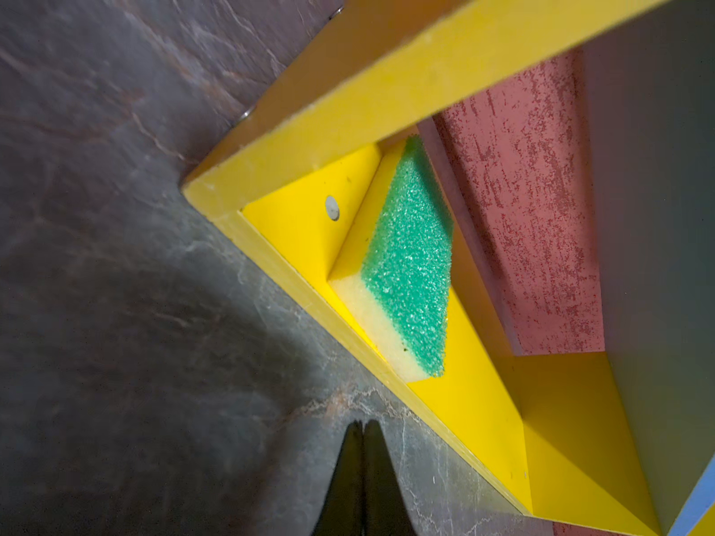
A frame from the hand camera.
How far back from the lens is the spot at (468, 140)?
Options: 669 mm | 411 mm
411 mm
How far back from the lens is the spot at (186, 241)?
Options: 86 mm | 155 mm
86 mm
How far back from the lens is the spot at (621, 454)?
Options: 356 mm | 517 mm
356 mm
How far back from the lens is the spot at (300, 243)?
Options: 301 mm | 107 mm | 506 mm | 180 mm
107 mm
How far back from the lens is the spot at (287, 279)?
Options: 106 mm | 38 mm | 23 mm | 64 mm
106 mm
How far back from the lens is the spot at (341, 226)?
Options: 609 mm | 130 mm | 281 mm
130 mm
